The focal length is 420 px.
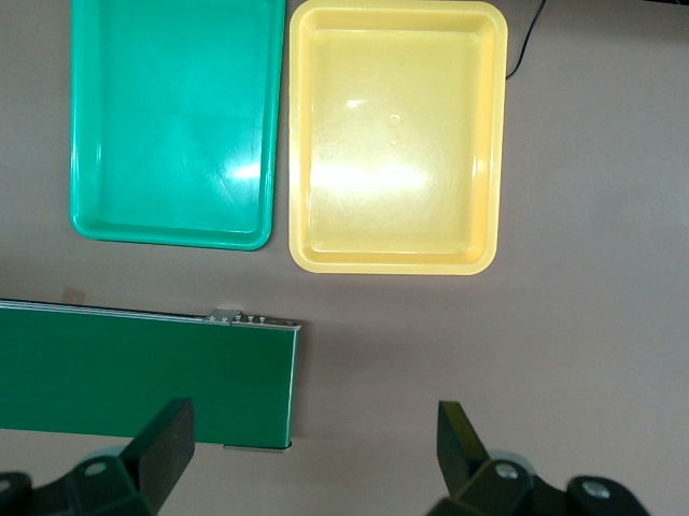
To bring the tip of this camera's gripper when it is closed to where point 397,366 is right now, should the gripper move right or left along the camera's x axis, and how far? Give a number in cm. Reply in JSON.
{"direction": "right", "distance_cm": 8.0}

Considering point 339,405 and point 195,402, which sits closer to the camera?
point 195,402

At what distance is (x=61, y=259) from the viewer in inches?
21.60

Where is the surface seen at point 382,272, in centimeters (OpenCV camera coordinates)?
(4.6, 1.7, 53.7)

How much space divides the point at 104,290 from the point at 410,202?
0.425m

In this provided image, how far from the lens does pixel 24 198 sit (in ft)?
1.771

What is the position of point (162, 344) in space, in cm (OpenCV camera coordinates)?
(-21.9, 10.1, 49.1)

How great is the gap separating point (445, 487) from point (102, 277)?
0.557 meters

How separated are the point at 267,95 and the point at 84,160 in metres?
0.246

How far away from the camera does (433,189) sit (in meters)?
0.549

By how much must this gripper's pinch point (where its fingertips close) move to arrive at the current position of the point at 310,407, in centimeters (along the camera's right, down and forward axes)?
(-4.0, 14.6, 41.2)

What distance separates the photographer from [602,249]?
564mm

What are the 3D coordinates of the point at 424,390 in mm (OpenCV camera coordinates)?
(107, 182, 577)

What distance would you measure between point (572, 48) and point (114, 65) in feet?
1.935

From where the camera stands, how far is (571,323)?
0.572 meters

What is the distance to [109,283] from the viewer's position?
0.553m

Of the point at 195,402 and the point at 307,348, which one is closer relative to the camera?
the point at 195,402

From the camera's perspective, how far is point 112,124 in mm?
533

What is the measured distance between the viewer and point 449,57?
53.2cm

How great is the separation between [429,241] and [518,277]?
0.133m

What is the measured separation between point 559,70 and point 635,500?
0.578 m

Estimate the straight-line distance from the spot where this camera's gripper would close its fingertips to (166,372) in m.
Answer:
0.396

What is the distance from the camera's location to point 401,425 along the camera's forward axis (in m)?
0.581

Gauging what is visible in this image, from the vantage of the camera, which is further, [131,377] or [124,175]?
[124,175]

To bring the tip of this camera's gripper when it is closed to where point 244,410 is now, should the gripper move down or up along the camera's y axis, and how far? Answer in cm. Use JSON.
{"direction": "down", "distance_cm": 12.3}
